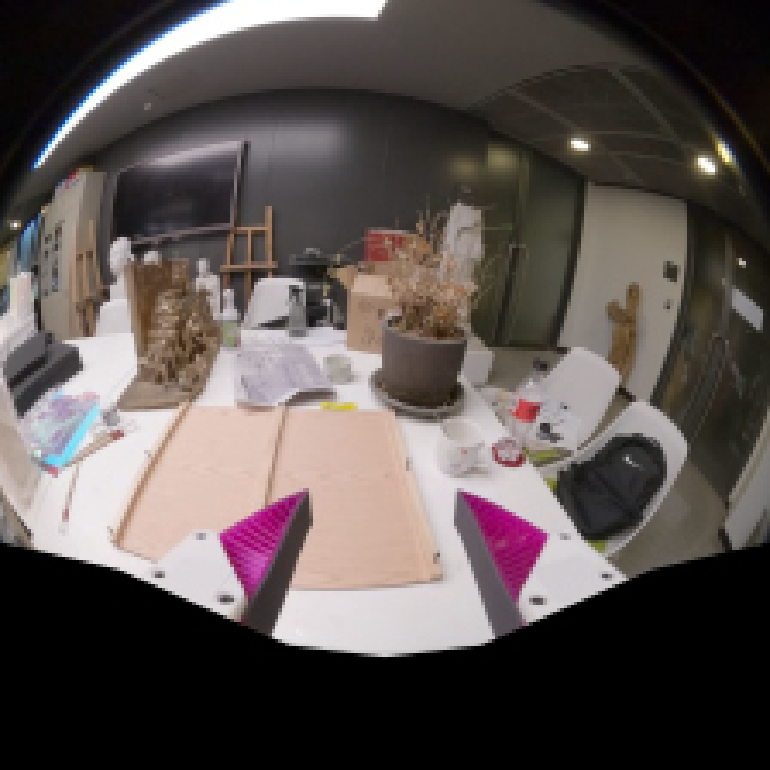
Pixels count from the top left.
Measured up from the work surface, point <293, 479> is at 0.0 centimetres.
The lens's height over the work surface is 42.7 centimetres.
